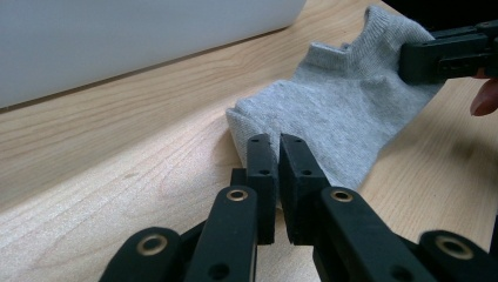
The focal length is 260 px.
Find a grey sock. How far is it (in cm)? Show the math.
Pixel: (344, 105)
Endpoints: (304, 57), (377, 152)
Size in pixels = √((377 - 304)² + (152 - 57)²) = 120 px
Real size ≈ 7.5 cm
Distance = focal length × real size / size in pixels = 260 × 7.5 / 120 = 16.2 cm
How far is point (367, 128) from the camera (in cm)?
15.8
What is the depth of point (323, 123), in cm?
14.9
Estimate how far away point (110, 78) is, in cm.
14.2
